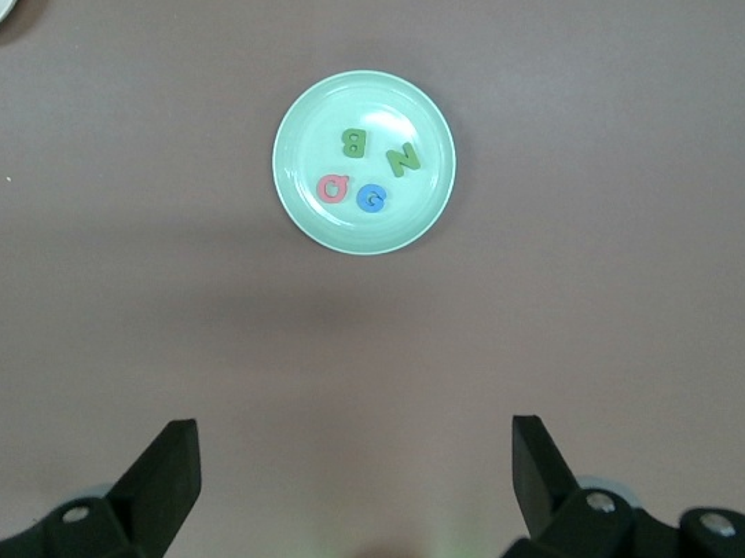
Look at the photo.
Would you mind estimating how wide the mint green plate is?
197mm
